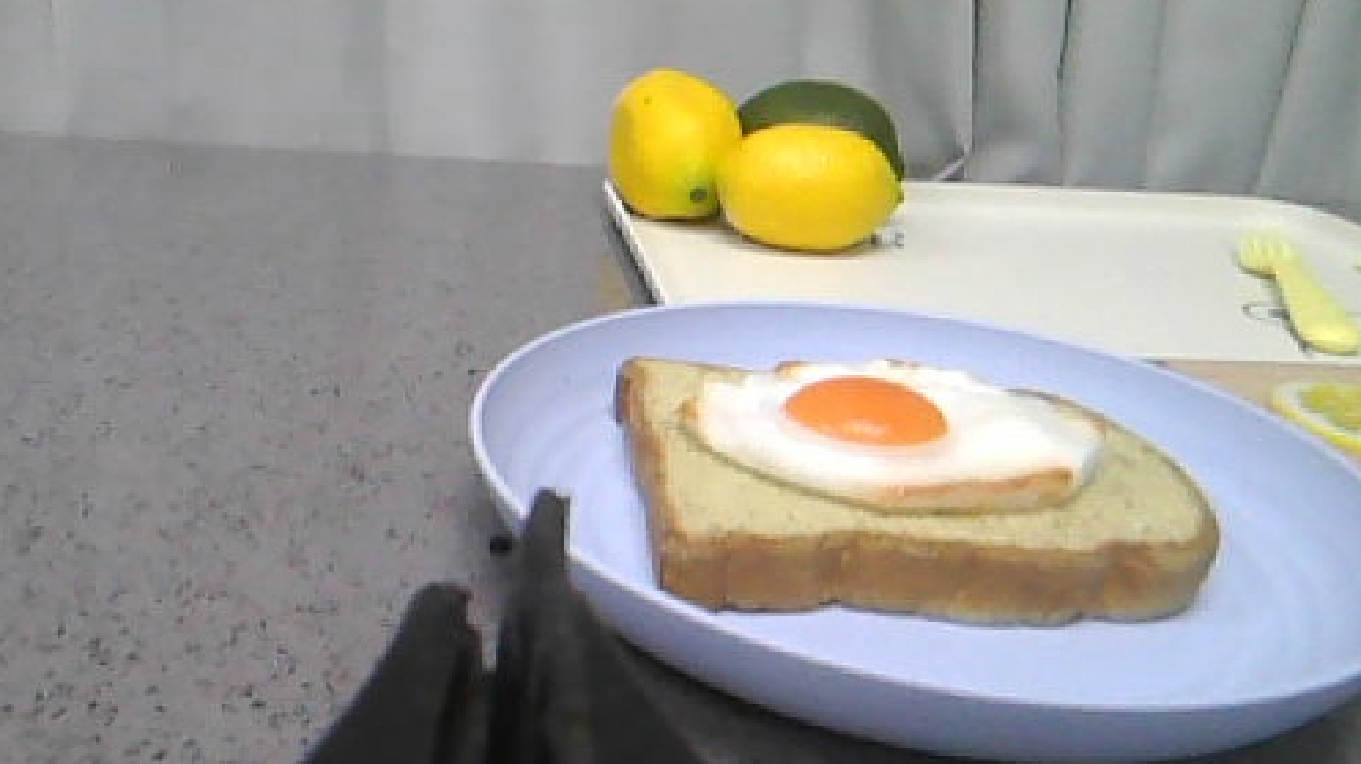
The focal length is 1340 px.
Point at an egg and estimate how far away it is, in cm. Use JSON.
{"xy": [885, 434], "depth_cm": 33.3}
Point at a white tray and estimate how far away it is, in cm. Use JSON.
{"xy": [1110, 269], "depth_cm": 62.8}
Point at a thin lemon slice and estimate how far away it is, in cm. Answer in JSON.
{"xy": [1343, 412], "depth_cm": 41.1}
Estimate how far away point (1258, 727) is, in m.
0.25
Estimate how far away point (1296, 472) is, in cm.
35.3
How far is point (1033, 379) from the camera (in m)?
0.42
